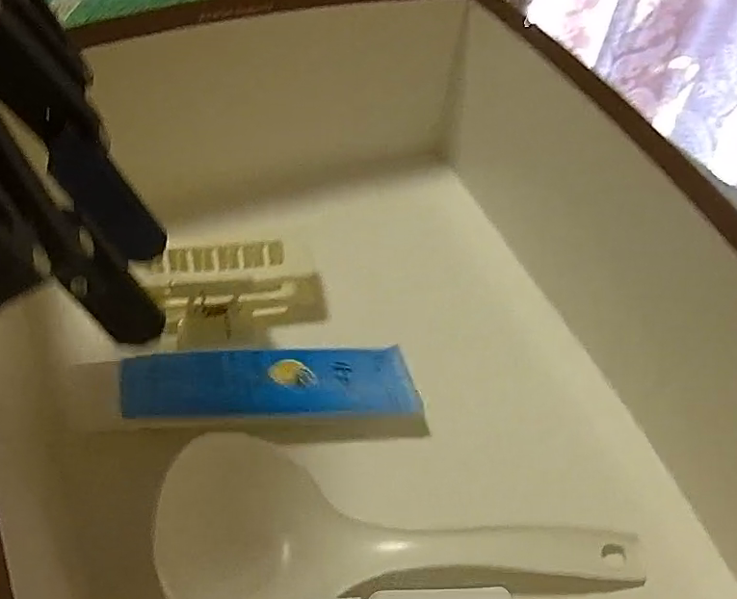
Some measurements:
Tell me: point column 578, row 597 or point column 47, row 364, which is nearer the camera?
That would be point column 578, row 597.

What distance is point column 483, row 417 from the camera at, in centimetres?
29.8 cm from the camera.

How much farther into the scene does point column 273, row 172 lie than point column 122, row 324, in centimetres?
Just about 17.8 cm.

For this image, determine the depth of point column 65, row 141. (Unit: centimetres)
Its depth is about 21.8 cm.

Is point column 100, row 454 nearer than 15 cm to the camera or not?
No

